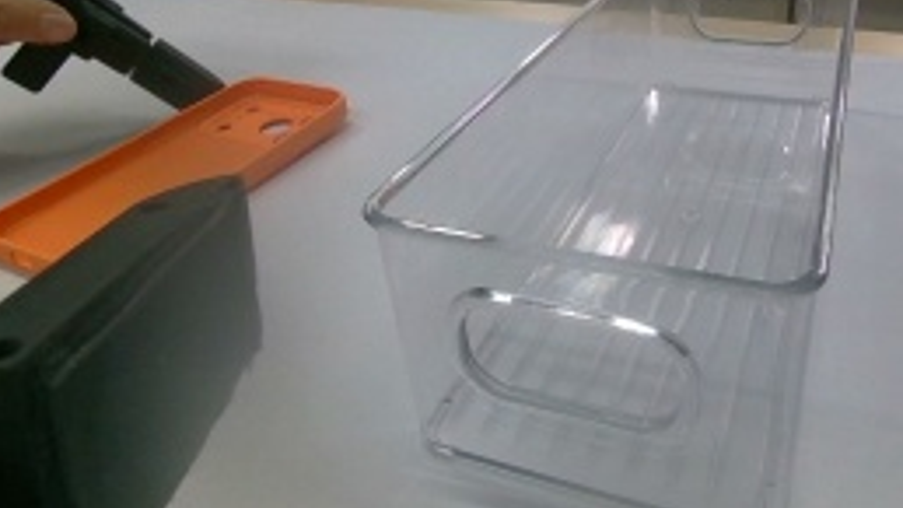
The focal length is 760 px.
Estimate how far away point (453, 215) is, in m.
0.208
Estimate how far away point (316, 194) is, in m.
0.325
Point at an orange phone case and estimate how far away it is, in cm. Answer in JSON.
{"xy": [246, 131], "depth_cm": 37.5}
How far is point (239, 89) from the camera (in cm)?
40.1
